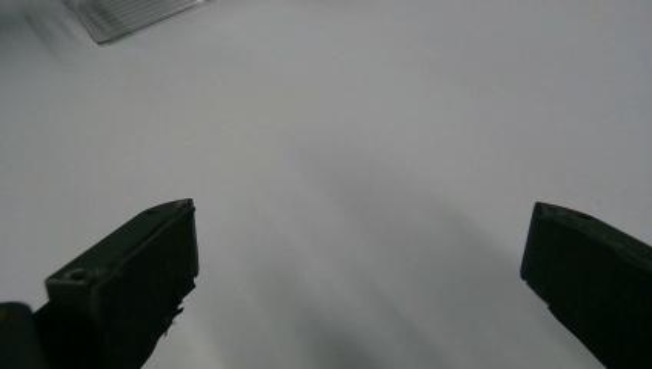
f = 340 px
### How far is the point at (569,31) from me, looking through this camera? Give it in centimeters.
Approx. 25.4 cm.

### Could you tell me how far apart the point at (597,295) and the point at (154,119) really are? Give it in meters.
Approx. 0.242 m.

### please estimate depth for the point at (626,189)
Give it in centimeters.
Approx. 16.6 cm.

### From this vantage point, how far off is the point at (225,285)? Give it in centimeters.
Approx. 15.1 cm.

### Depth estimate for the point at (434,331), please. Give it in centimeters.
Approx. 13.3 cm.

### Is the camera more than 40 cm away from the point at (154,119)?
No.

